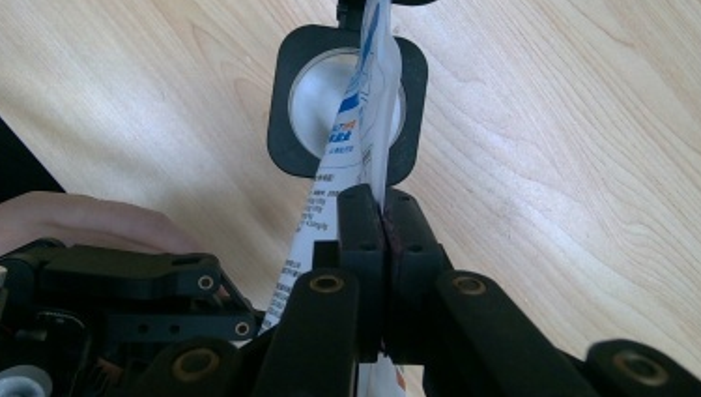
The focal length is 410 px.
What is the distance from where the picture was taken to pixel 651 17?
0.28m

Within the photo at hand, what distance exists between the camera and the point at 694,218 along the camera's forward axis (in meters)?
0.29

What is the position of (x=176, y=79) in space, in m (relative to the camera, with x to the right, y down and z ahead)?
(-0.117, -0.080, 0.271)

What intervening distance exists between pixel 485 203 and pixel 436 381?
228 millimetres

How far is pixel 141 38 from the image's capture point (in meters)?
0.27

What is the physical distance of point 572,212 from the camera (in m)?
0.29

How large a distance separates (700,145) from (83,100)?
0.43 m

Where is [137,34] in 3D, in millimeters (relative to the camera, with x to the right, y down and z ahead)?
(-143, -109, 268)

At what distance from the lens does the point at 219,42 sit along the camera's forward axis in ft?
0.89

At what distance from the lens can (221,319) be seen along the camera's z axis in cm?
14.4

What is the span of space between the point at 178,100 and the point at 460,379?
0.27 metres

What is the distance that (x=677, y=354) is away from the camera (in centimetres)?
29.7

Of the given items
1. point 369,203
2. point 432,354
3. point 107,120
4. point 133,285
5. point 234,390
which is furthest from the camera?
point 107,120

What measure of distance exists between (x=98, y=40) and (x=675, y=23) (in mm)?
392

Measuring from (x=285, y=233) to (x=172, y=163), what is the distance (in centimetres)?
9.0

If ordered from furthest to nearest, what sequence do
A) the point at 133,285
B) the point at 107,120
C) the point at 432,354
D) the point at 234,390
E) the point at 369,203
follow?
the point at 107,120
the point at 133,285
the point at 369,203
the point at 432,354
the point at 234,390

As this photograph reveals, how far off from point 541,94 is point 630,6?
3.34 inches

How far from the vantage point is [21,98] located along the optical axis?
267 millimetres

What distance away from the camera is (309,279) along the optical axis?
2.94 inches

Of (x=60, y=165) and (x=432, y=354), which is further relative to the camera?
(x=60, y=165)

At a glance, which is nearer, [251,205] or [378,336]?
[378,336]

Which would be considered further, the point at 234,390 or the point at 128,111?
the point at 128,111

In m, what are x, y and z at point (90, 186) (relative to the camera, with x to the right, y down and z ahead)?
(-0.178, -0.008, 0.272)
